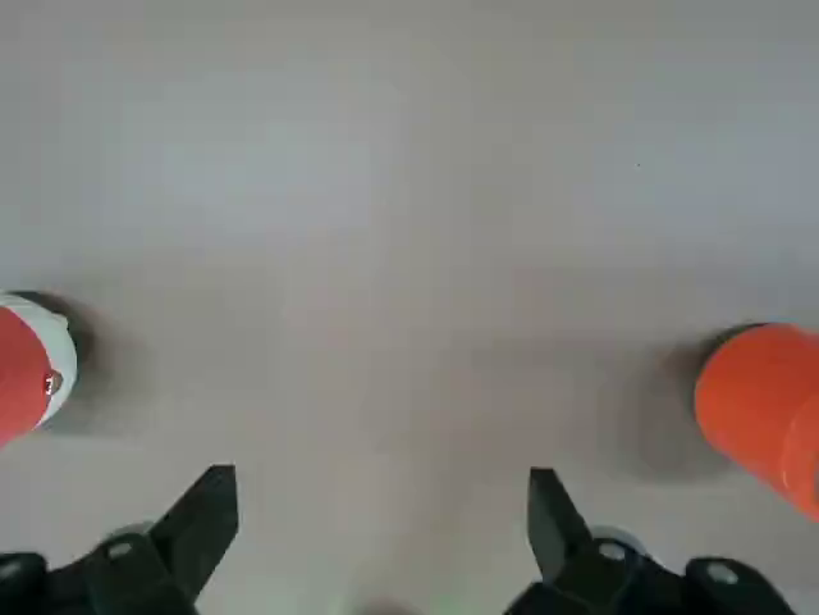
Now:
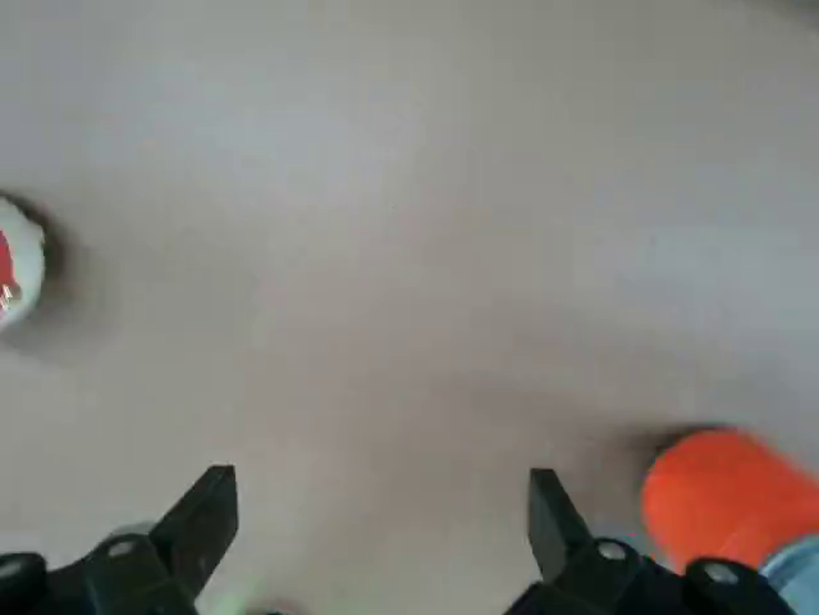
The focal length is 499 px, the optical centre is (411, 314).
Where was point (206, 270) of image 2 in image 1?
[225, 313]
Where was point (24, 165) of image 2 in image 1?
[35, 264]
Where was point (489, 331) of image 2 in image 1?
[504, 294]
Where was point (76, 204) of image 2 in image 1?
[90, 286]
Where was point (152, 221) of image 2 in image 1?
[163, 281]
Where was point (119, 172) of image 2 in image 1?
[120, 245]
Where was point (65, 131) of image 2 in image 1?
[62, 222]
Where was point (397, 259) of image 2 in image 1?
[398, 251]
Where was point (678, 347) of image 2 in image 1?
[690, 258]
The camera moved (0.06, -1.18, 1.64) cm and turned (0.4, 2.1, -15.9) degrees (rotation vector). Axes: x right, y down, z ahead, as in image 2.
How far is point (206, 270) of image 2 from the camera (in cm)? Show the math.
Same point in image 1: (225, 313)
Lens distortion: small
Corrected for the turn = (225, 313) rotated by (-0.4, -2.1, 15.9) degrees = (211, 262)
Disparity in y = 262 - 270 = -8 px, too small to triangulate
Depth: about 61.8 cm
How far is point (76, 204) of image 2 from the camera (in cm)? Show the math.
Same point in image 1: (90, 286)
Lens distortion: small
Corrected for the turn = (90, 286) rotated by (-0.4, -2.1, 15.9) degrees = (84, 197)
Disparity in x = 84 - 76 = 8 px, too small to triangulate
Depth: about 60.9 cm
